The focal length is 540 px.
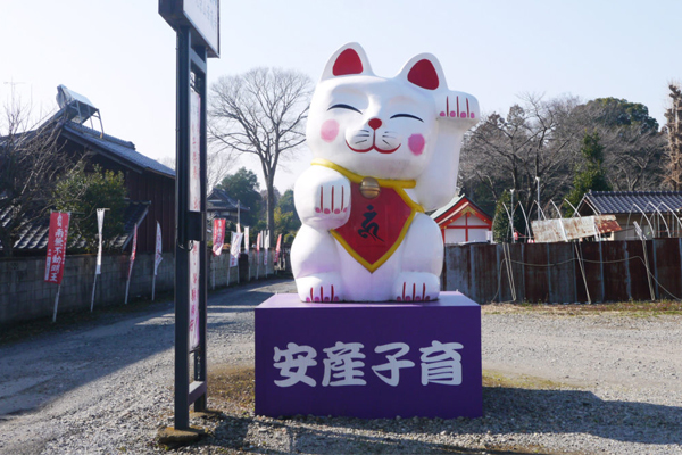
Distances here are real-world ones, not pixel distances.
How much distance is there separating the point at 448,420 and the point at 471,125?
249cm

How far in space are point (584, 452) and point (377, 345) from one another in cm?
156

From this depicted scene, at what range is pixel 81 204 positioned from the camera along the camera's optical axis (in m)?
13.6

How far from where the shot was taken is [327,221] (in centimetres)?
446

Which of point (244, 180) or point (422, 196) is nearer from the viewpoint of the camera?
point (422, 196)

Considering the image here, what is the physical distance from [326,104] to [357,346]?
2.04 metres

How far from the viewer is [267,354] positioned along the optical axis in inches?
164

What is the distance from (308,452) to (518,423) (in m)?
1.63

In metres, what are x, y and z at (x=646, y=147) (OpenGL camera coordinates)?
(17.16, 4.51, -30.28)

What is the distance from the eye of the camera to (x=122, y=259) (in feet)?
46.2

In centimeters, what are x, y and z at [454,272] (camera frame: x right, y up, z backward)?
(275, -109, -1312)

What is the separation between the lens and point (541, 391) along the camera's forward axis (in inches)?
194

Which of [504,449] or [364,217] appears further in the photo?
[364,217]

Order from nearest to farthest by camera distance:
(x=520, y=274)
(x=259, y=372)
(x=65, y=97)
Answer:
(x=259, y=372)
(x=520, y=274)
(x=65, y=97)

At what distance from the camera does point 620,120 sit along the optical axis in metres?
35.5

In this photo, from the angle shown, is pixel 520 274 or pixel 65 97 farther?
pixel 65 97

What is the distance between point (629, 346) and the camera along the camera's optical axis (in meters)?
7.57

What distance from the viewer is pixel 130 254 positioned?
1468cm

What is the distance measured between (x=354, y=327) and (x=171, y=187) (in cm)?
1678

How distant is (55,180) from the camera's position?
38.7 ft

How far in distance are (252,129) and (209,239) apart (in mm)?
6835

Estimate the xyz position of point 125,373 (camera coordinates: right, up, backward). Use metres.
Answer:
(-2.42, -1.64, -6.05)

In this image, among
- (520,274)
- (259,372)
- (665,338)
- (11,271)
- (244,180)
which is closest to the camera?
(259,372)
